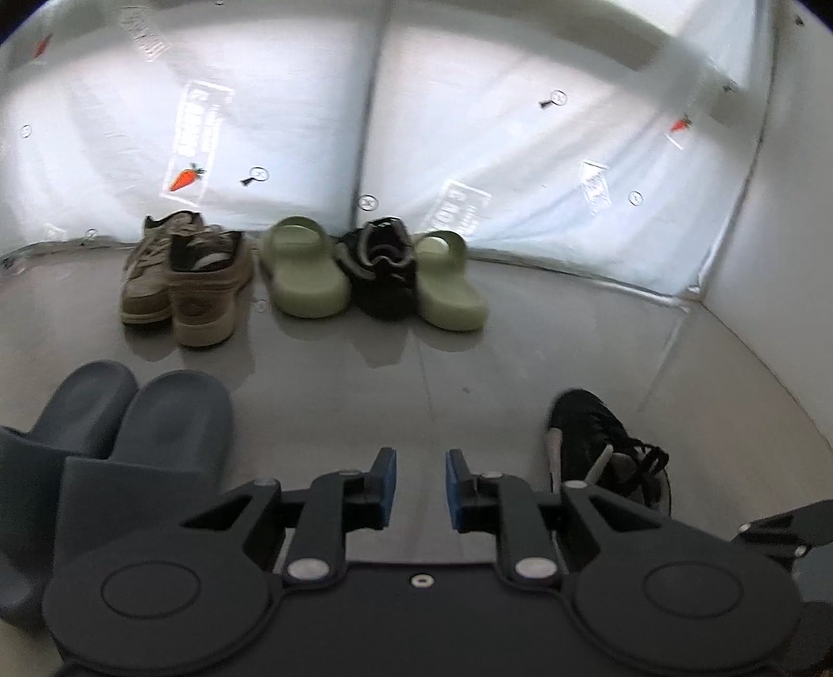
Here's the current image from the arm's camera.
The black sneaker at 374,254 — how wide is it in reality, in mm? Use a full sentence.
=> Side to side, the width of the black sneaker at 374,254 is about 88 mm.
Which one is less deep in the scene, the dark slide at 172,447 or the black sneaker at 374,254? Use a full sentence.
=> Depth-wise, of the dark slide at 172,447 and the black sneaker at 374,254, the nearer is the dark slide.
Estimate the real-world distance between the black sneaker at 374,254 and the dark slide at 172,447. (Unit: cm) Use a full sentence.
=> A string stretched from the black sneaker at 374,254 to the dark slide at 172,447 would measure 34.6 cm.
